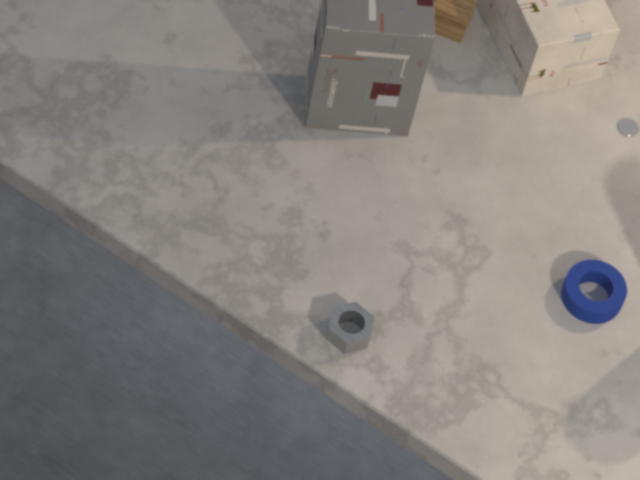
[request] From the camera, how far is pixel (126, 453)?
1. 5.6 feet
2. 8.6 feet
3. 20.1 feet
4. 13.2 feet
[reply] 2. 8.6 feet
[request] Depth estimate for the box at (368, 64), please.
1. 11.2 feet
2. 6.3 feet
[reply] 2. 6.3 feet
[request] Depth of pixel (333, 90) from the viewer?
1. 4.0 feet
2. 1.6 feet
3. 2.5 feet
4. 6.5 feet
[reply] 4. 6.5 feet
[request] farther from camera: pixel (79, 392) than pixel (487, 21)?
1. No
2. Yes
[reply] 2. Yes
[request] Distance of the nut at (353, 316) from the lens?
1. 6.2 feet
2. 13.7 feet
[reply] 1. 6.2 feet
[request] Say how far the box at (368, 64) is from the cube at (453, 18).
1. 0.3 feet
2. 0.6 feet
[reply] 2. 0.6 feet
[request] depth of the cube at (453, 18)
1. 6.8 feet
2. 3.3 feet
3. 29.3 feet
4. 14.1 feet
[reply] 1. 6.8 feet
[request] Which object lies further away from the lens, pixel (51, 219) or pixel (323, 20)?
1. pixel (323, 20)
2. pixel (51, 219)
[reply] 2. pixel (51, 219)
